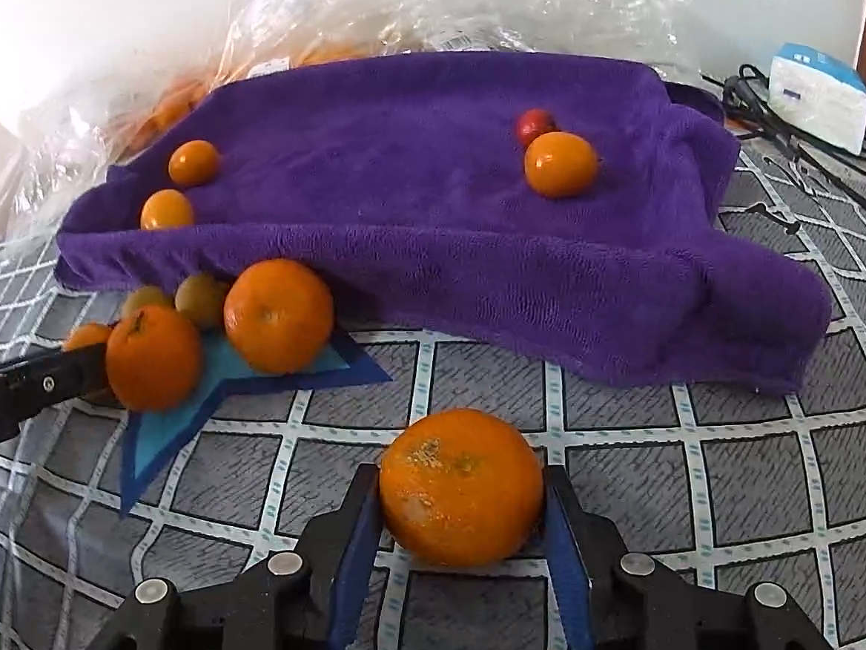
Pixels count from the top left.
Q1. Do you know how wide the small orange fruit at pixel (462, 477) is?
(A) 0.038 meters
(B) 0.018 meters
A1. A

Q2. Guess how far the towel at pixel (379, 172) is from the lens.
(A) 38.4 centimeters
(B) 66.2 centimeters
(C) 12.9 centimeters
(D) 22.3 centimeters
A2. D

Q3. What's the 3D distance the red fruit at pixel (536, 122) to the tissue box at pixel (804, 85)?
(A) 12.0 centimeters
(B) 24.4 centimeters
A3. B

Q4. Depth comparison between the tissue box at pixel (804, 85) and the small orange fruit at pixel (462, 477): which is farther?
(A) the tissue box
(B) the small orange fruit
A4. A

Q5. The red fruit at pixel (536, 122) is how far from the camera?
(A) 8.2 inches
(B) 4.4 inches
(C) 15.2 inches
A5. A

